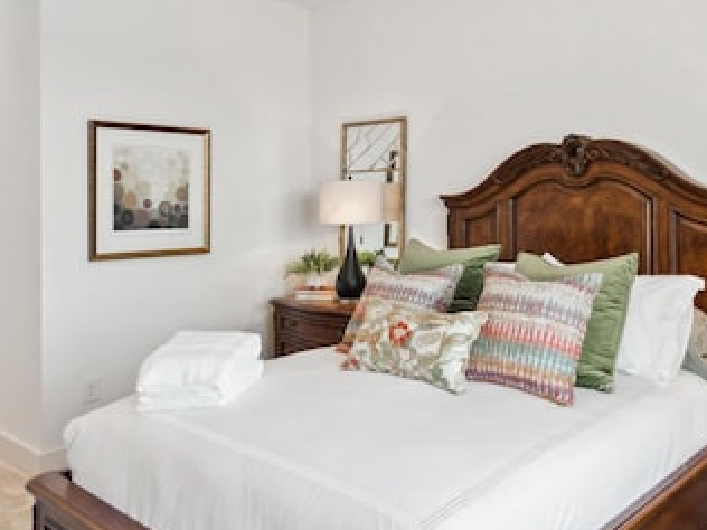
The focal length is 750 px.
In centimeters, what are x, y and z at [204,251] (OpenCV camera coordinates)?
(-84, -9, 440)

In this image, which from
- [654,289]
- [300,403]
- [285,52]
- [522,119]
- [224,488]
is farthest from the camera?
[285,52]

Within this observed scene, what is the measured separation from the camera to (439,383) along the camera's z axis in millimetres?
2556

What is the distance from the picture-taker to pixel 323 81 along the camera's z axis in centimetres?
475

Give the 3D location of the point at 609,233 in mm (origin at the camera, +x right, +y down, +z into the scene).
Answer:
(1152, -141, 3246)

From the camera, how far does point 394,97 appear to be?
169 inches

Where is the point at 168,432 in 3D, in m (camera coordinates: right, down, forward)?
(-0.50, 0.46, 2.15)

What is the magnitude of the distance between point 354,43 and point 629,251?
2212 millimetres

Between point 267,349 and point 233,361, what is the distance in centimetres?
234

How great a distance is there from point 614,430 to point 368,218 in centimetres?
216

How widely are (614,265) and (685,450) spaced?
71cm

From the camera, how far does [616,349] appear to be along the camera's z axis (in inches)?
103

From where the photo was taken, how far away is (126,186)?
160 inches

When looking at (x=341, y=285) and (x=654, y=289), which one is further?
(x=341, y=285)

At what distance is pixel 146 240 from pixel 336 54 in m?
1.63

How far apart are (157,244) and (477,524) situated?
296 centimetres

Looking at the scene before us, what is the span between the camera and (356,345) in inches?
113

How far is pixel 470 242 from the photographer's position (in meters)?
3.83

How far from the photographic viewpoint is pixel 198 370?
238 centimetres

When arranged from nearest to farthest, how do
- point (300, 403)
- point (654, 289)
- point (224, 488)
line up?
point (224, 488) → point (300, 403) → point (654, 289)

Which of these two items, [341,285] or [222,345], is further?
[341,285]

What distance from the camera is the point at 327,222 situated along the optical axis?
4.21 m

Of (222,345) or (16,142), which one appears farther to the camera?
(16,142)
